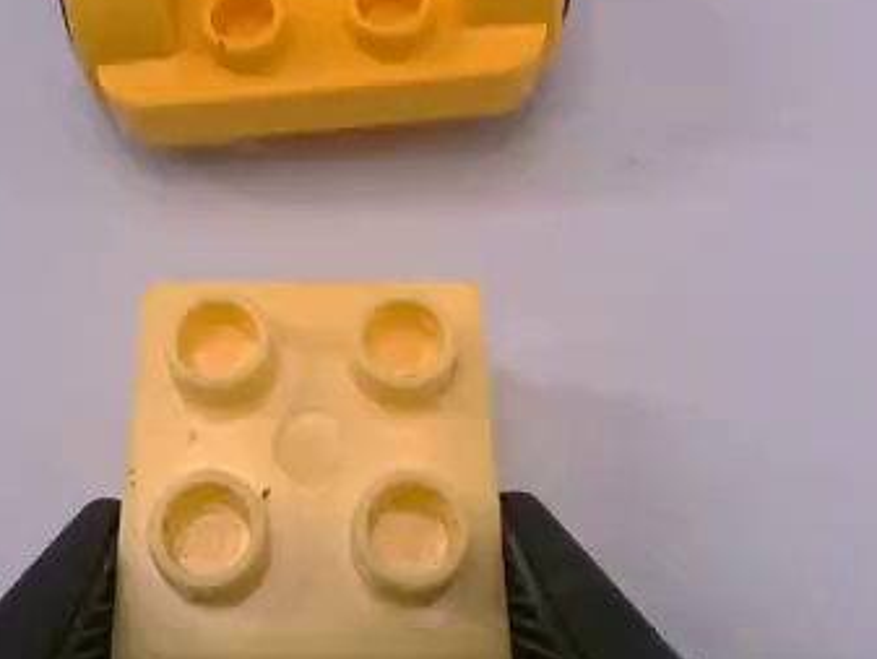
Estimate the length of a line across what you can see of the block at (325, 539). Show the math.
Actual size ≈ 3.1 cm
Endpoints: (121, 539), (498, 539)
Apparent size = 498 - 121 = 377 px
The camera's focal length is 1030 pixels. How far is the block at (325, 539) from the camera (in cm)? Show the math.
Distance from the camera = focal length * actual size / apparent size = 1030 * 3.1 / 377 = 8.5 cm
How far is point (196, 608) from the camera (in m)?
0.082
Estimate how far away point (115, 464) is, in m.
0.111
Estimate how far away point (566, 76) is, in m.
0.138
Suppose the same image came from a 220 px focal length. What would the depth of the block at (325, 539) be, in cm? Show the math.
Distance from the camera = focal length * actual size / apparent size = 220 * 3.1 / 377 = 1.8 cm
